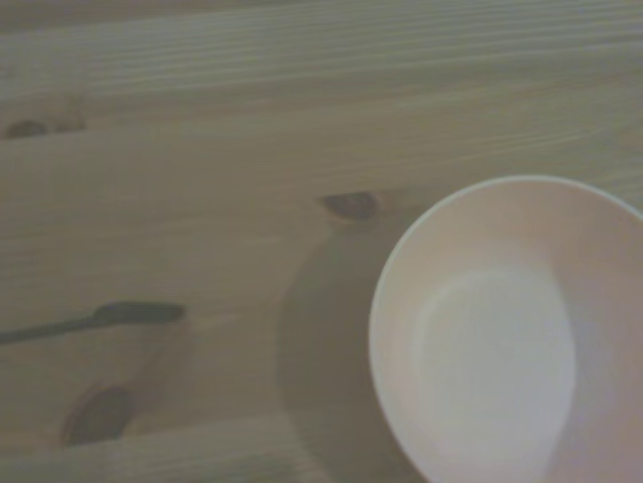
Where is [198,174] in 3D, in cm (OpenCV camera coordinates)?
(-5.7, -3.3, 29.1)

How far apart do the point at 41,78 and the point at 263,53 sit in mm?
108

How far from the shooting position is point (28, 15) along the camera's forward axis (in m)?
0.31

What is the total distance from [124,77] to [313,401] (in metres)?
0.18

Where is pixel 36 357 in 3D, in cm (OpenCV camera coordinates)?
(-12.0, 4.8, 26.4)

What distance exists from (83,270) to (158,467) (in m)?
0.09

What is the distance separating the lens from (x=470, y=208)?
254 mm

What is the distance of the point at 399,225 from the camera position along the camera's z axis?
0.29 m

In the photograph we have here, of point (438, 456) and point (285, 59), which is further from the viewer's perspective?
point (285, 59)

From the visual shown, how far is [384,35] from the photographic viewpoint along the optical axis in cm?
31.7

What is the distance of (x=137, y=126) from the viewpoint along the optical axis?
0.975 feet

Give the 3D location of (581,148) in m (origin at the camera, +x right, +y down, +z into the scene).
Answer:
(0.126, -0.047, 0.301)

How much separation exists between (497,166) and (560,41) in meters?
0.08

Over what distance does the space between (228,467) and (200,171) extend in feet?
0.43

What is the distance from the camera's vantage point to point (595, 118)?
306 mm

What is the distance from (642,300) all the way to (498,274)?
0.188 ft

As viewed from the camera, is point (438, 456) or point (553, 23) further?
point (553, 23)

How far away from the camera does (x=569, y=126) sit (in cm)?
30.5

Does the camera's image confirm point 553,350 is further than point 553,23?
No

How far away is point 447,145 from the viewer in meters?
0.30

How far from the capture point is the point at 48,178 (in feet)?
0.94
